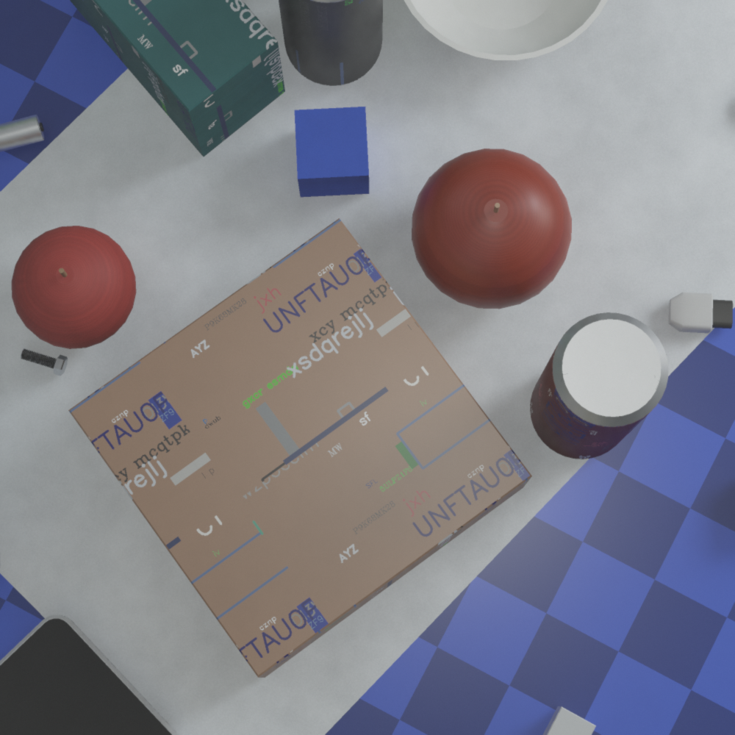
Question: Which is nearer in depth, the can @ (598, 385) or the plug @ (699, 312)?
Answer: The can.

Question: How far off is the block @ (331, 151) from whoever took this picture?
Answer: 96.6 cm.

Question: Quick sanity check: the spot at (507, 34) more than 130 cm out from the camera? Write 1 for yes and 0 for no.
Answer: 0

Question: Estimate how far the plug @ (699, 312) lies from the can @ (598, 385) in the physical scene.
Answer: 15.2 cm.

